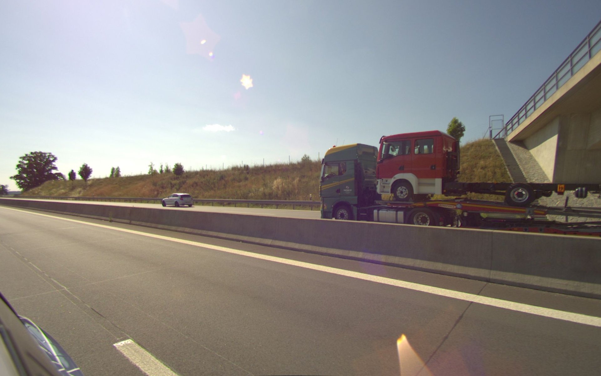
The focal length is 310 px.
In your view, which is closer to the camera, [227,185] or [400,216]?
[400,216]

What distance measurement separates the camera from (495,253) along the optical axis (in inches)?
197

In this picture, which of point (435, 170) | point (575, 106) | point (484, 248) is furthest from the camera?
point (575, 106)

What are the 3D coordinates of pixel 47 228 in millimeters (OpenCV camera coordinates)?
(-10486, 1700, 13203)

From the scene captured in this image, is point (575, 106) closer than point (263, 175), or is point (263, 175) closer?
point (575, 106)

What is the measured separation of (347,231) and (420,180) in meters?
6.62

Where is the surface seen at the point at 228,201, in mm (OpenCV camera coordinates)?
(-7145, 1527, 32992)

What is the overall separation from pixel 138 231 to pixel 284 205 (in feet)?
70.8

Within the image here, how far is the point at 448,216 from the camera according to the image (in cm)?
1142

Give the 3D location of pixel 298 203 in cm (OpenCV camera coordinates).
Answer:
(19, 137, 2653)

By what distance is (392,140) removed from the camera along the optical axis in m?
13.0

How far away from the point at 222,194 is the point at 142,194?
69.8 ft

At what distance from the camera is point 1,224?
49.2ft

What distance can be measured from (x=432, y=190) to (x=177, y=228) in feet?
31.8

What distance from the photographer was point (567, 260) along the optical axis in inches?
176

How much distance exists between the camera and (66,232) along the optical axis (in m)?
11.6

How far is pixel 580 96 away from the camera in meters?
16.8

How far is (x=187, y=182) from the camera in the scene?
4986 centimetres

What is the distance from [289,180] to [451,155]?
86.4 feet

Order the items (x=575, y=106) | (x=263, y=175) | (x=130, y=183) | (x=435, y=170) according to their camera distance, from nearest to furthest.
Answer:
(x=435, y=170) → (x=575, y=106) → (x=263, y=175) → (x=130, y=183)

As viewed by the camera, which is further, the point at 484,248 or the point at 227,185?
the point at 227,185

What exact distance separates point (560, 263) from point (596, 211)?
254 inches

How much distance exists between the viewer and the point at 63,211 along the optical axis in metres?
21.9
